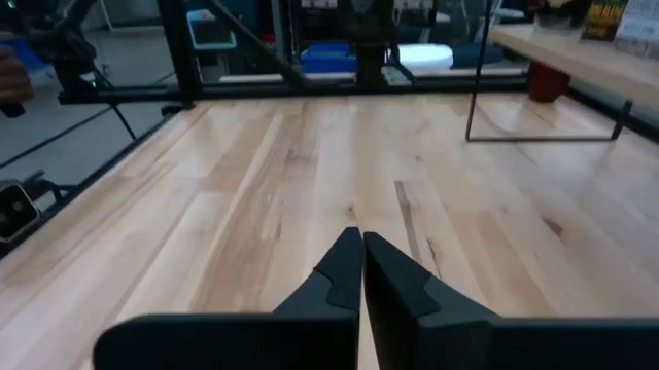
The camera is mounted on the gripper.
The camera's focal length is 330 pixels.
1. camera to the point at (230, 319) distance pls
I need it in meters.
That's 0.035 m.
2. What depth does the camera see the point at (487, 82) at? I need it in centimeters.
65.6 cm from the camera.
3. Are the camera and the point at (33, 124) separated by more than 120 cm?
yes
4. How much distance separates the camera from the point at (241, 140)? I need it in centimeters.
Estimated at 50.0 cm.
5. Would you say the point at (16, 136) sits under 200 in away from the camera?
yes
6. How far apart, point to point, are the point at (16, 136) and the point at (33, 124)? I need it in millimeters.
approx 260 mm
